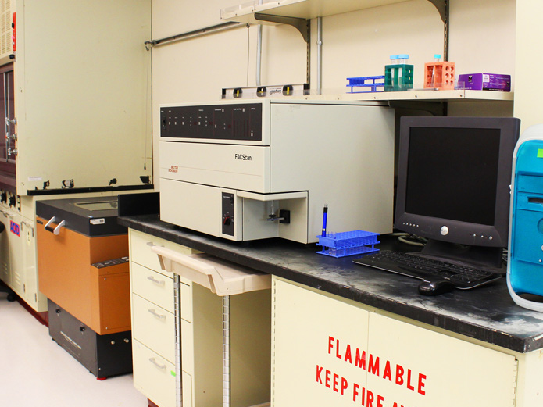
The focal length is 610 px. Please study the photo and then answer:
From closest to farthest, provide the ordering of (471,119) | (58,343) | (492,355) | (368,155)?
(492,355) < (471,119) < (368,155) < (58,343)

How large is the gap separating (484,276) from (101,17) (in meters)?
3.23

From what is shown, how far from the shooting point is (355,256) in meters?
1.90

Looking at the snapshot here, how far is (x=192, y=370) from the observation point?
2343mm

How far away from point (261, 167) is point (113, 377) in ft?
5.93

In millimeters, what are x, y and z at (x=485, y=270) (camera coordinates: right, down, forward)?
(569, 179, 1654)

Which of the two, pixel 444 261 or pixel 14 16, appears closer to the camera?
pixel 444 261

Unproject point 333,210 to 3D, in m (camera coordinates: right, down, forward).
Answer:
(0.20, 0.02, 2.03)

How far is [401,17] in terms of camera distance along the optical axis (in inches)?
91.3

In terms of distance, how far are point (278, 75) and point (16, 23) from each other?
6.02 ft

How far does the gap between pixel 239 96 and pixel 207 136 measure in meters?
0.56

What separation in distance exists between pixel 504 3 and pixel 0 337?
131 inches

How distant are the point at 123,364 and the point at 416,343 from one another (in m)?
2.16

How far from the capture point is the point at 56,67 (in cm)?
385

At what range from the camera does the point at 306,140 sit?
77.5 inches

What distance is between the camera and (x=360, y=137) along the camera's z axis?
2088 mm

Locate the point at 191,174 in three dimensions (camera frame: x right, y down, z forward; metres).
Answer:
(-0.30, -0.11, 2.25)

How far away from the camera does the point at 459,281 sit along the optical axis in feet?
4.95

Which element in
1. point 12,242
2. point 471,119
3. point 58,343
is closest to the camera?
point 471,119

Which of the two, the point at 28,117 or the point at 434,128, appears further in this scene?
the point at 28,117

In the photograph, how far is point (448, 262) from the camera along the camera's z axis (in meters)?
1.76

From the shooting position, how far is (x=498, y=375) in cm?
122

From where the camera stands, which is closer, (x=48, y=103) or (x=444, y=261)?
(x=444, y=261)
